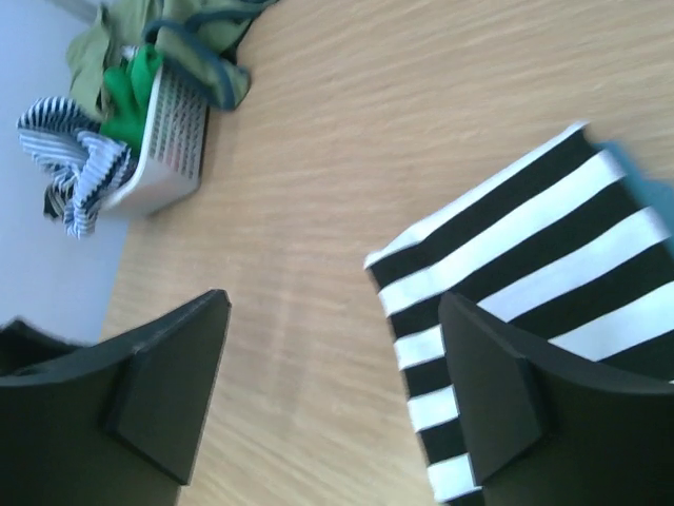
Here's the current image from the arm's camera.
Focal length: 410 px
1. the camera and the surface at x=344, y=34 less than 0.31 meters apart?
no
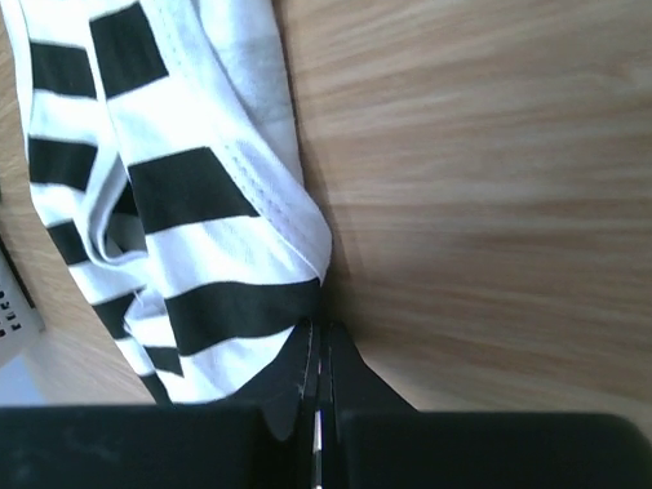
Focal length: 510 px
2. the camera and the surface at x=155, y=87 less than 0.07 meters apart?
no
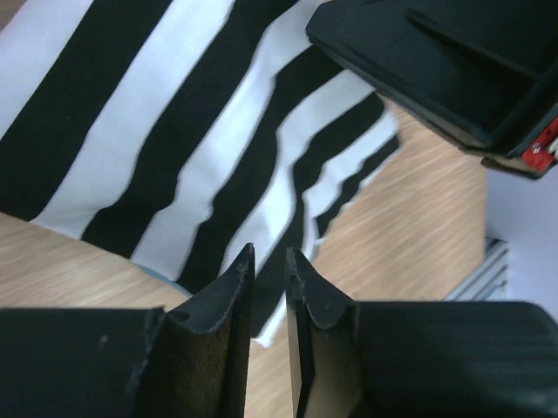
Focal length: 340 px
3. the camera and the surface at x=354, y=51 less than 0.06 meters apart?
no
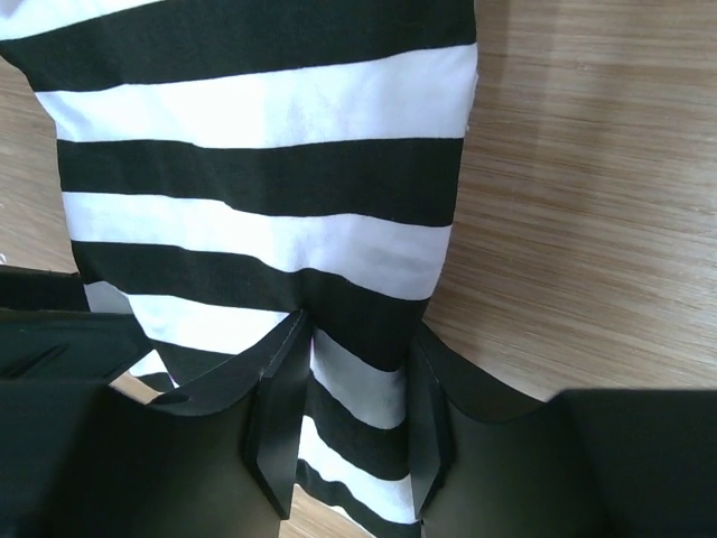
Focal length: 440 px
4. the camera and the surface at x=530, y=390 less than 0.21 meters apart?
yes
